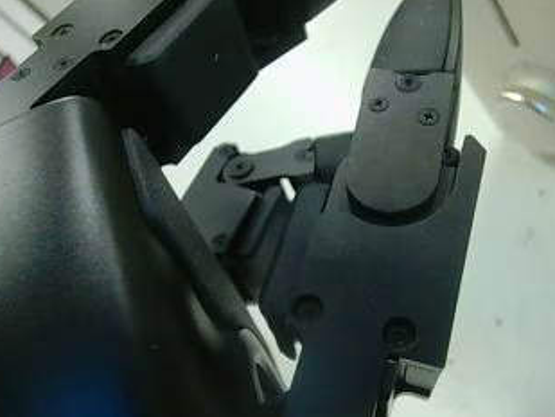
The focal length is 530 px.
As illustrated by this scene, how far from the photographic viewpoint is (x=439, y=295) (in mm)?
75

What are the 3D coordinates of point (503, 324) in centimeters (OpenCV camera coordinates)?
(8.7, 4.5, 20.1)

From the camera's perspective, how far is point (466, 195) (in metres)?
0.083

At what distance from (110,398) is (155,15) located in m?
0.068

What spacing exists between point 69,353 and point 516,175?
0.238 m

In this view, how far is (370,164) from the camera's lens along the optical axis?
0.087 m

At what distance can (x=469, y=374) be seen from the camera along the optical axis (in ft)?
0.647

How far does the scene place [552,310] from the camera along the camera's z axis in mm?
191

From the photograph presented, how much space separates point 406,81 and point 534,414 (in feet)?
0.436

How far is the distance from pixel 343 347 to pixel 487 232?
186mm

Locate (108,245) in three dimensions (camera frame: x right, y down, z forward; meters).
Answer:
(-0.019, 0.004, 0.061)

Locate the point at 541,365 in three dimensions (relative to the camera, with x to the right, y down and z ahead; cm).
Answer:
(9.2, 5.5, 18.1)

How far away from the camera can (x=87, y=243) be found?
0.061 metres

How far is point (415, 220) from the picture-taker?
0.268 feet

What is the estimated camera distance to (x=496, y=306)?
0.685ft

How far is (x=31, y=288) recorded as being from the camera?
6.0 cm
